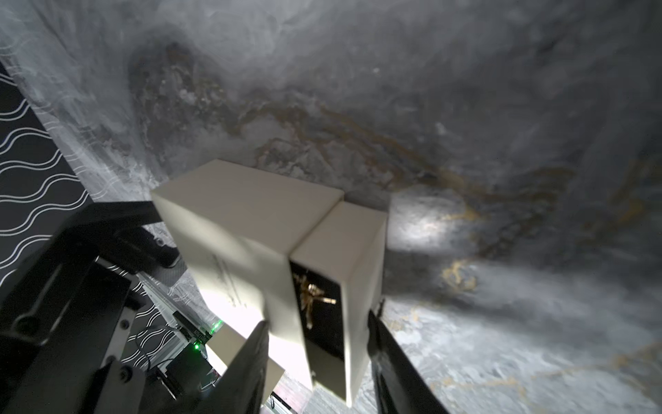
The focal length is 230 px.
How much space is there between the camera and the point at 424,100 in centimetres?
6.0

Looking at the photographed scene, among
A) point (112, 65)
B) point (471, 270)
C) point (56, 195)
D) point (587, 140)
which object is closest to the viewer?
point (587, 140)

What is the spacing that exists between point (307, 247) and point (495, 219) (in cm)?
5.3

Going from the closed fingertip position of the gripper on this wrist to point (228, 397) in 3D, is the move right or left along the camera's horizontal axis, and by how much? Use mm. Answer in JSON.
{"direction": "left", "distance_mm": 25}

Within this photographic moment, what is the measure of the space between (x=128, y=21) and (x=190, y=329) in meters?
0.48

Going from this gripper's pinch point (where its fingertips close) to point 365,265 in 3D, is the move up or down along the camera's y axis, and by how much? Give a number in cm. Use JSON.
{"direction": "up", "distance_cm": 3.3}

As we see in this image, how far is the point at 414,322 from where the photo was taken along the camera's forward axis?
0.331 ft

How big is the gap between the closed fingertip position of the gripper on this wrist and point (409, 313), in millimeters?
38

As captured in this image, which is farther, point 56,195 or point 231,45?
point 56,195

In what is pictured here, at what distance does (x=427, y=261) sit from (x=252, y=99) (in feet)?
0.29

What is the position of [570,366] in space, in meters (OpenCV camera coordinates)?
(0.078, 0.048, 0.072)

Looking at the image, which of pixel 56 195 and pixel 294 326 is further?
pixel 56 195

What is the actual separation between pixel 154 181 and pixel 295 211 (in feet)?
0.57

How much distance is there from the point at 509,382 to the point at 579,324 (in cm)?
4.0

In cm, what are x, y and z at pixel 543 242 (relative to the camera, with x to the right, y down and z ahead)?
(5.9, 1.0, 6.1)

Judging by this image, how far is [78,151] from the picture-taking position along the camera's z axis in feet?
0.98

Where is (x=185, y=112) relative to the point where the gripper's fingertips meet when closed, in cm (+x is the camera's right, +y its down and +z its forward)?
(-7.2, -9.4, 2.6)

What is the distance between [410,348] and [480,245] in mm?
68

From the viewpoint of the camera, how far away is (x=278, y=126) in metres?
0.09

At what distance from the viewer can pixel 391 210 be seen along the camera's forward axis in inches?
3.18

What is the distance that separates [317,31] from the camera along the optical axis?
67 millimetres

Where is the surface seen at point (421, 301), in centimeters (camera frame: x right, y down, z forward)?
(4.0, 3.7, 9.3)

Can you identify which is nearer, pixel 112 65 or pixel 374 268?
pixel 374 268

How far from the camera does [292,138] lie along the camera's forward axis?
0.09m

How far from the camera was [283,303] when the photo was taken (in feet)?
0.26

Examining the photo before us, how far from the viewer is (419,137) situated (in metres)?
0.07

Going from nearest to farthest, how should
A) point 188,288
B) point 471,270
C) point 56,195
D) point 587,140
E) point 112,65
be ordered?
point 587,140, point 471,270, point 112,65, point 188,288, point 56,195
